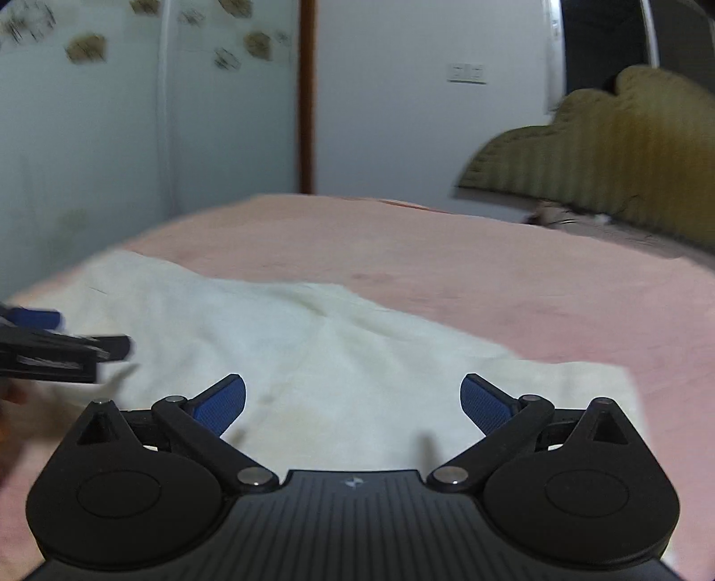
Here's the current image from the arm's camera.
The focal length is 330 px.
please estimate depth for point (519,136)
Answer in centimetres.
About 122.0 centimetres from the camera.
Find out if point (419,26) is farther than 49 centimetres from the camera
Yep
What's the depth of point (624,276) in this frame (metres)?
Around 0.435 metres.
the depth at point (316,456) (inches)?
It's roughly 6.8 inches from the lens.
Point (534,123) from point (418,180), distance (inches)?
Roughly 25.0 inches in a straight line.
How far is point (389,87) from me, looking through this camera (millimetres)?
Somewhere near 1395 millimetres.
